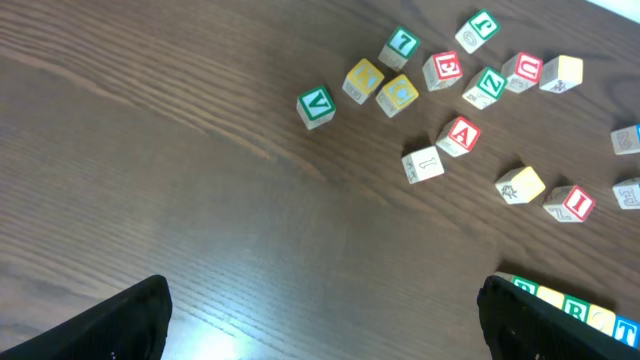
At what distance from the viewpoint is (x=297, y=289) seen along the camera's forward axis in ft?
1.10

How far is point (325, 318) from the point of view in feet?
1.09

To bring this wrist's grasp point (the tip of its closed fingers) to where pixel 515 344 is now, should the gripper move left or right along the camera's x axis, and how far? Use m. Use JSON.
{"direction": "right", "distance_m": 0.047}

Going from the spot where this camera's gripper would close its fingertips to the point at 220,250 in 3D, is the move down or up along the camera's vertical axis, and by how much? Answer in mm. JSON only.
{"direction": "down", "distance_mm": 37}

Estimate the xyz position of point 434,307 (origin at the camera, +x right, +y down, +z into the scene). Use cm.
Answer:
(12.1, 13.7, 34.8)

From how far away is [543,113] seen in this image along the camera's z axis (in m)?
0.39

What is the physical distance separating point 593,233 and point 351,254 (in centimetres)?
29.3

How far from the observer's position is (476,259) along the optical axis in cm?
36.0

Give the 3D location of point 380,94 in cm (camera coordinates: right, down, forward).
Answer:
(6.3, -9.4, 35.4)

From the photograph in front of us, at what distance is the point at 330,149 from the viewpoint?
1.172 ft

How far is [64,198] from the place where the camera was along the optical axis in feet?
1.05

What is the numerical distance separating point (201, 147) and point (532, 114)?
1.277ft

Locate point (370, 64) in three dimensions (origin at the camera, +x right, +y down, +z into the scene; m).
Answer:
(0.051, -0.123, 0.343)

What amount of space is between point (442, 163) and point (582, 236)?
190 millimetres

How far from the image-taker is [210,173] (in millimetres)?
339

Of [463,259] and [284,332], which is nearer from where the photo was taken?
[284,332]

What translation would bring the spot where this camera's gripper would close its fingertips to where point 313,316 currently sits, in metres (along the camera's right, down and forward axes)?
(-0.008, 0.106, 0.238)

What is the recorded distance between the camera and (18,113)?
0.33 m

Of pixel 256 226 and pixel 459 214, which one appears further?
pixel 459 214

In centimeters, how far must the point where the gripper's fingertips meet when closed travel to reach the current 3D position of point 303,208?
25.1

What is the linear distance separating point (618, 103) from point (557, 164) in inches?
4.87

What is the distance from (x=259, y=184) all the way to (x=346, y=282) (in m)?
0.14

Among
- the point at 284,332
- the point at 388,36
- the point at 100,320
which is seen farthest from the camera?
the point at 388,36

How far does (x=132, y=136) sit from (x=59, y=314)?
184 millimetres

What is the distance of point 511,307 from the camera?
0.08 m

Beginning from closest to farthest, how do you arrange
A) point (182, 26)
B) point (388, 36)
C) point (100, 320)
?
point (100, 320)
point (182, 26)
point (388, 36)
